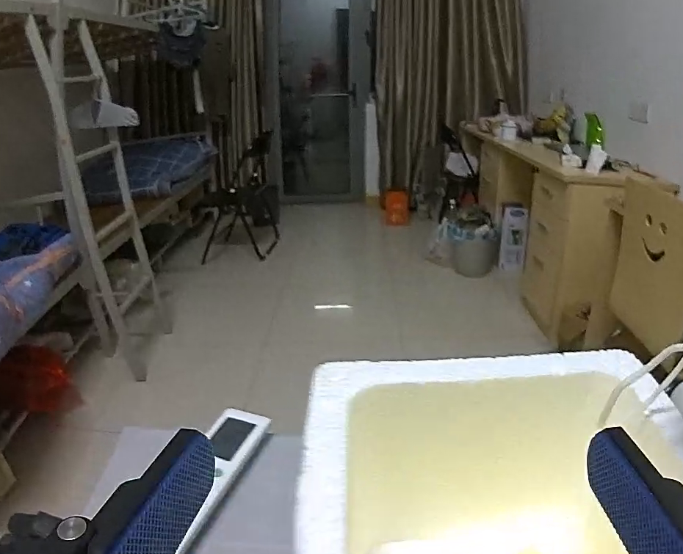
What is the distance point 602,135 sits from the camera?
2136 millimetres

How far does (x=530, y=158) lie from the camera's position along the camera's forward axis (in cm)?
189.4

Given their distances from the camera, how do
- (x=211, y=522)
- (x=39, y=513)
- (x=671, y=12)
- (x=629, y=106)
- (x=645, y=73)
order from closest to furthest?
(x=211, y=522)
(x=39, y=513)
(x=671, y=12)
(x=645, y=73)
(x=629, y=106)

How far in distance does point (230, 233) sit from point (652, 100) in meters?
2.78

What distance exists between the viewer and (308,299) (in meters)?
2.29

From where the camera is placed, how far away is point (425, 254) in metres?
2.78

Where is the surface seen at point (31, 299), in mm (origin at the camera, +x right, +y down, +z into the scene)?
(-1039, 59, 1245)

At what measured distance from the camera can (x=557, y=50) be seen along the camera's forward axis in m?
2.59

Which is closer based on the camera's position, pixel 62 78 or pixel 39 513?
pixel 39 513

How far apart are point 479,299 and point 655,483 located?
2.23 meters

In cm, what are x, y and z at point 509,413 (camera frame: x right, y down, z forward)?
(8.5, 7.0, 21.2)

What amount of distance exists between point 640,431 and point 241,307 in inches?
85.78

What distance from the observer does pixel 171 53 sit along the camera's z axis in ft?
7.75

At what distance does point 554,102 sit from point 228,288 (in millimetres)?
2466

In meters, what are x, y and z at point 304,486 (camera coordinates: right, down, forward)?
(-0.015, 0.077, 0.153)

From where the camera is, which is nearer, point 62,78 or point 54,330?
point 62,78

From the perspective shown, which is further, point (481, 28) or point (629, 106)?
point (481, 28)

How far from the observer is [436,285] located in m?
2.39

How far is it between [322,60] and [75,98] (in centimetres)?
198.0

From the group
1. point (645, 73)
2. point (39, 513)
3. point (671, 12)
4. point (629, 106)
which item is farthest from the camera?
point (629, 106)

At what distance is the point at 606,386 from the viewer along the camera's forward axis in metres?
0.20

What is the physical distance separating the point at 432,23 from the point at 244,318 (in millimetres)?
2658

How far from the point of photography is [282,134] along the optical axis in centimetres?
372.4
